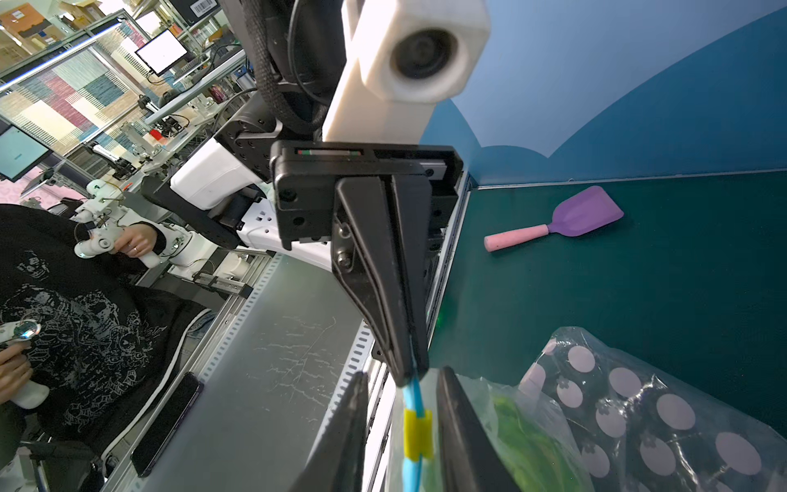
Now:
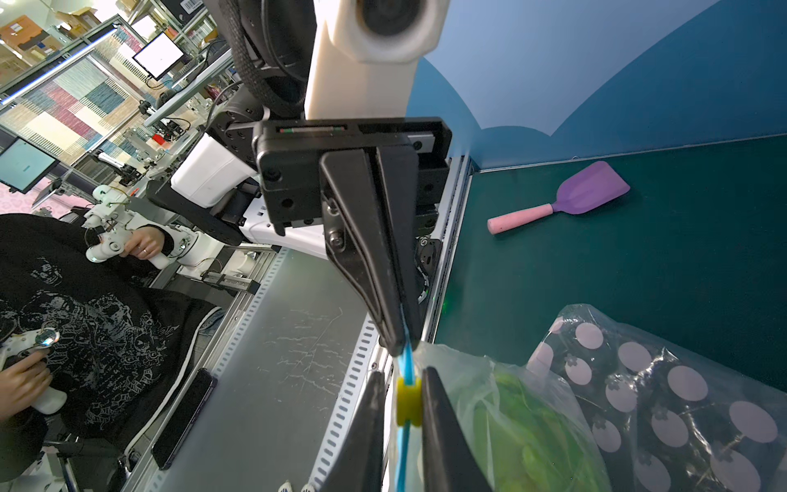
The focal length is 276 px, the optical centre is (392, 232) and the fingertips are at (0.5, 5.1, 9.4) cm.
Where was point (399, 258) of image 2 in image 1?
[410, 289]
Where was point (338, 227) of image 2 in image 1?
[346, 248]
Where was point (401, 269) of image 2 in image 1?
[412, 300]
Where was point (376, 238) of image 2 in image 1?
[389, 268]
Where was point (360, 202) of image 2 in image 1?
[374, 230]
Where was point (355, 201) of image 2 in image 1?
[370, 228]
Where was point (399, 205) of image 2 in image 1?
[412, 235]
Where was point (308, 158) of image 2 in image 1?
[325, 182]
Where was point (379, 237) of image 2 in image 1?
[392, 267]
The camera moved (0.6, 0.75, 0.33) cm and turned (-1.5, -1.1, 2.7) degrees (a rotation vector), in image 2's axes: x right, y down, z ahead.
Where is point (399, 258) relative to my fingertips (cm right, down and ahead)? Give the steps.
Match in image 1: (410, 289)
Lens distortion: small, but non-square pixels can throw off triangulation
Depth by eye ≈ 11.9 cm
Right of the camera = (x - centre x) · depth / focal length = (399 - 392) · 11.9 / 276 = 0.3 cm
Down from the camera = (y - centre y) · depth / focal length = (258 - 232) · 11.9 / 276 = 1.1 cm
Offset = (right, down, depth) - fingertips = (0.3, 1.1, 11.9) - (0.5, 5.1, 9.4) = (-0.2, -4.0, 2.5) cm
Would closing now pinch that exact spot? no
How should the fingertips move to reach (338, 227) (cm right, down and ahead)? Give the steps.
Match in image 1: (346, 248)
Lens distortion: small, but non-square pixels can throw off triangulation
Depth by eye ≈ 13.9 cm
Right of the camera = (x - centre x) · depth / focal length = (338 - 392) · 13.9 / 276 = -2.7 cm
Down from the camera = (y - centre y) · depth / focal length = (227 - 232) · 13.9 / 276 = -0.3 cm
Offset = (right, down, depth) - fingertips = (-2.7, -0.3, 13.9) - (0.5, 5.1, 9.4) = (-3.2, -5.4, 4.5) cm
Would closing now pinch that exact spot? no
